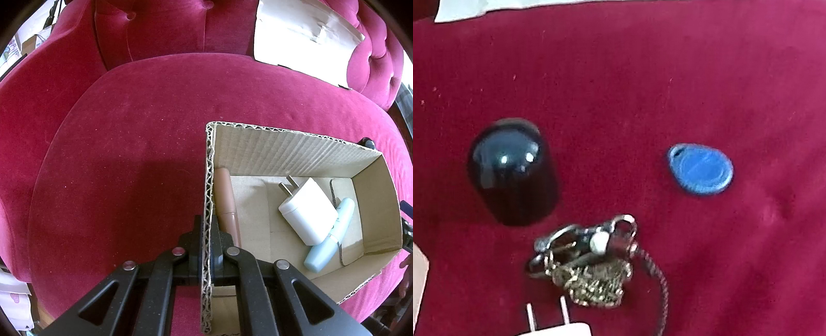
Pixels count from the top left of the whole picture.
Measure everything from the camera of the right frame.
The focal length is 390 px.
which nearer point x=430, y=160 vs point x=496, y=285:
point x=496, y=285
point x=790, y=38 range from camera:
271 mm
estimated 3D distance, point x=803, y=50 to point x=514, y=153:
218 mm
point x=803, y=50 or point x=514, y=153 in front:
point x=514, y=153
